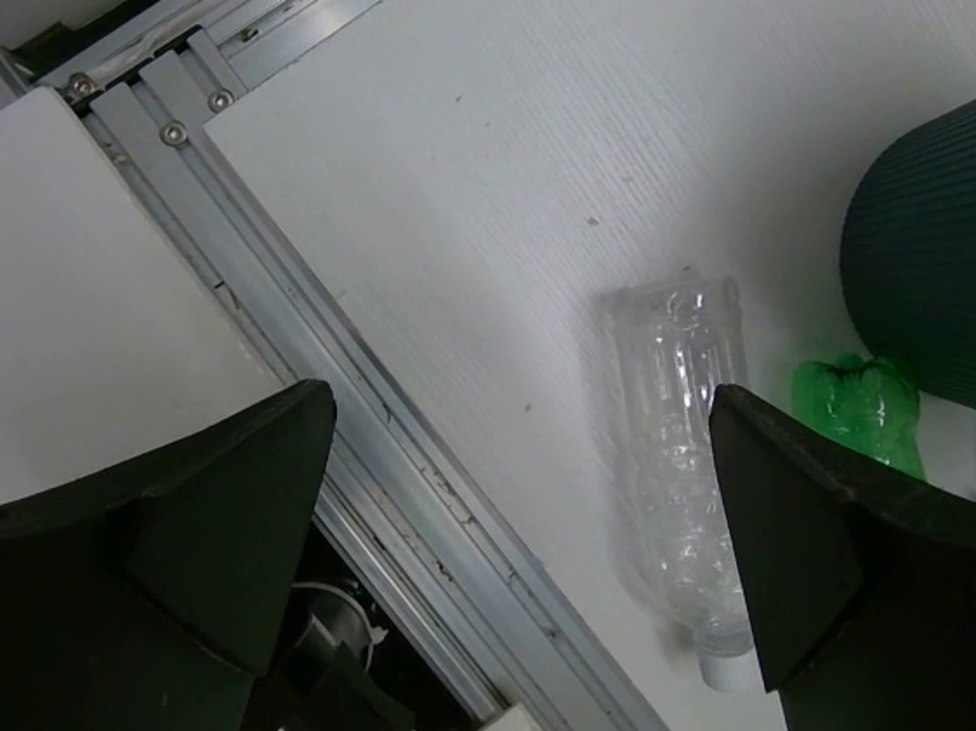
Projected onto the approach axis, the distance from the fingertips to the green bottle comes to 9.9 cm.
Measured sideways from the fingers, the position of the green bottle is 15.9 cm right.
